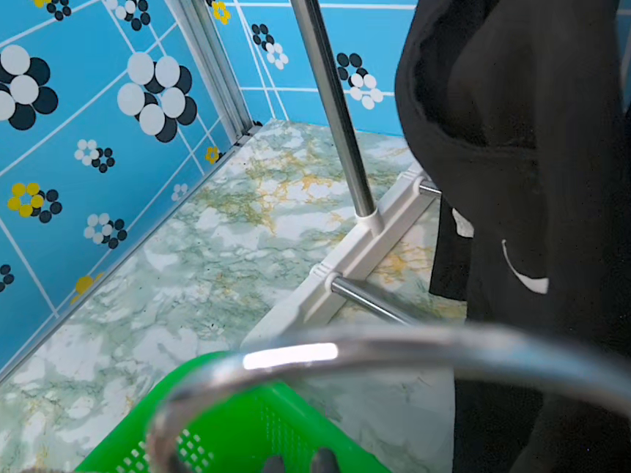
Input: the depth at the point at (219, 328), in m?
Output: 0.56 meters
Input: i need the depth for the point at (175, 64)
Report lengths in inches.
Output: 31 inches
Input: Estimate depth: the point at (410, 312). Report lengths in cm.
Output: 51 centimeters
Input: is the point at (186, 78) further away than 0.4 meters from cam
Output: yes
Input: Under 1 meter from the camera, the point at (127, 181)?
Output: yes
